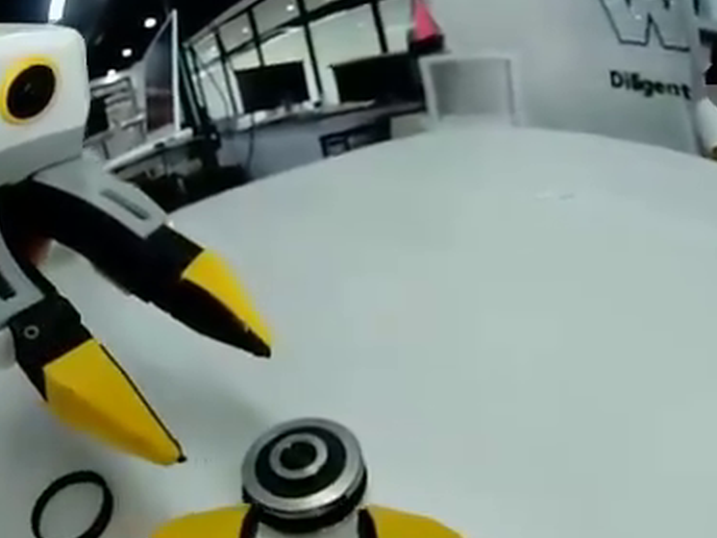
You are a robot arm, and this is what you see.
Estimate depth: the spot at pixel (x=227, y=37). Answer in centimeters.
Approximately 397.7cm.
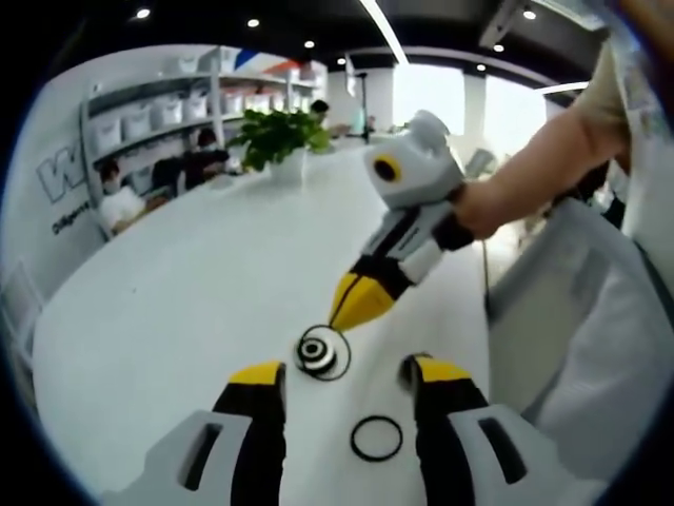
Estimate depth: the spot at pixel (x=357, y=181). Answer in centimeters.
Approximately 74.4cm.
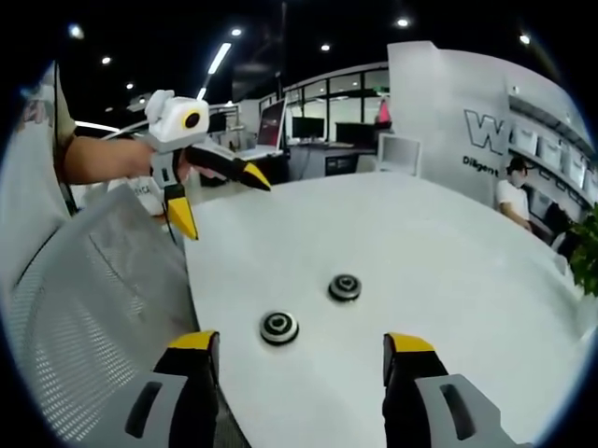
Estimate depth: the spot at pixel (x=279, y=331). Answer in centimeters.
Approximately 18.8cm.
